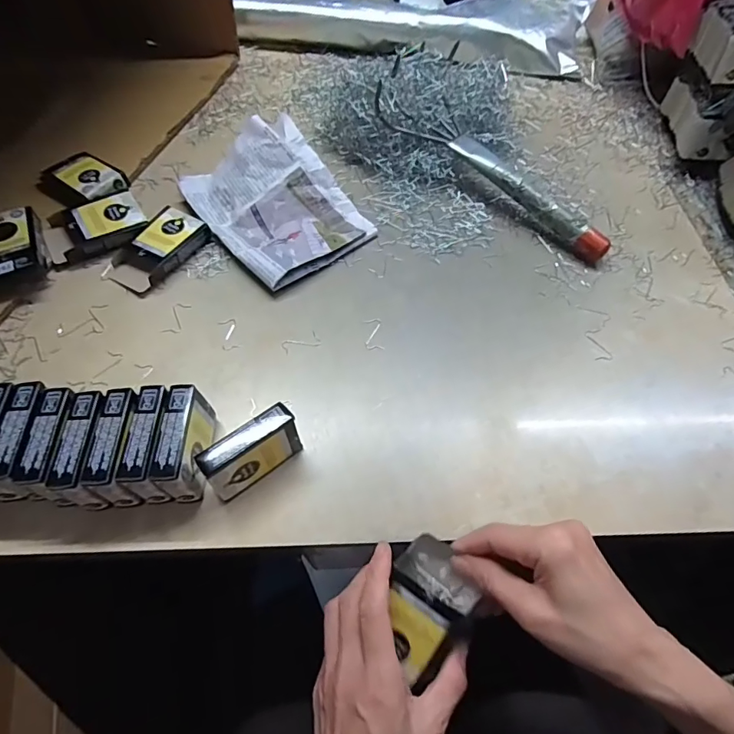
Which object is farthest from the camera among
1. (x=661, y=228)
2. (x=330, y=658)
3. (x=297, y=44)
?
(x=297, y=44)

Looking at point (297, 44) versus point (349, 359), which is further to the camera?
point (297, 44)

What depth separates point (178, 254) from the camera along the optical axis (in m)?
0.472

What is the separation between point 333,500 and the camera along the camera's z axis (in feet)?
1.192

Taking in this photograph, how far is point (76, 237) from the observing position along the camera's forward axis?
0.477 meters

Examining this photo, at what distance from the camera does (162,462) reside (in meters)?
0.315

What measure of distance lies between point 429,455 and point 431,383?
0.067m

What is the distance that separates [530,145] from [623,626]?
0.560 meters

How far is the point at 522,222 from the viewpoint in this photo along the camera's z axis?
0.530 m

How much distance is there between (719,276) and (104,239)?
0.638 metres

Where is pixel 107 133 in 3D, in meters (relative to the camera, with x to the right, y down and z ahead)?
(-0.322, -0.289, 0.576)

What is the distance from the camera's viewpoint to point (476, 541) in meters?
0.303

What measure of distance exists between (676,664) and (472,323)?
0.960ft

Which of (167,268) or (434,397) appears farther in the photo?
(167,268)

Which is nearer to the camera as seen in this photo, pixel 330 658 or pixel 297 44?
pixel 330 658

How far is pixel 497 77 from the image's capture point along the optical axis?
0.561 metres

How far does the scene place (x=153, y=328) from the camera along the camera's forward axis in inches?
17.35

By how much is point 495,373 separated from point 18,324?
44.9 centimetres

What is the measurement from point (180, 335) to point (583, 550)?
14.67 inches

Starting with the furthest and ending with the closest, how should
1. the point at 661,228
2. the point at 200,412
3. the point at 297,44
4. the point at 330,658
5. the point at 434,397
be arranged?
1. the point at 297,44
2. the point at 661,228
3. the point at 434,397
4. the point at 200,412
5. the point at 330,658

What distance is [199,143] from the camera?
0.594 m

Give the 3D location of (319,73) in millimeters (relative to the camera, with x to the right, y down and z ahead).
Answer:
(-71, -434, 687)

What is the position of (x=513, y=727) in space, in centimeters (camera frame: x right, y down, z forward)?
(14.8, 36.4, 46.9)
